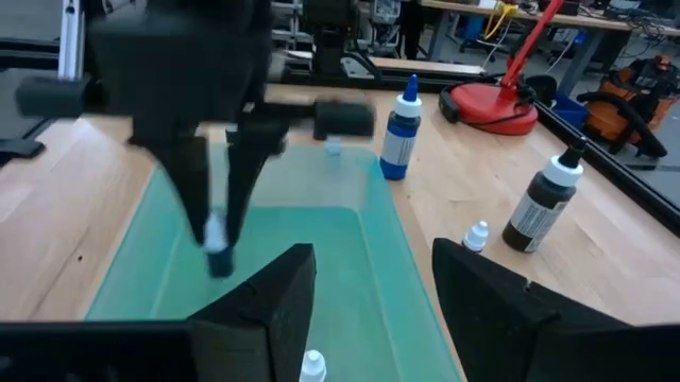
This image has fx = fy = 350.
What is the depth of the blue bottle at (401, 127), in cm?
36.1
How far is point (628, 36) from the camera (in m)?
2.933
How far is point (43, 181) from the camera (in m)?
0.323
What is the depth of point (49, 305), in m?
0.233
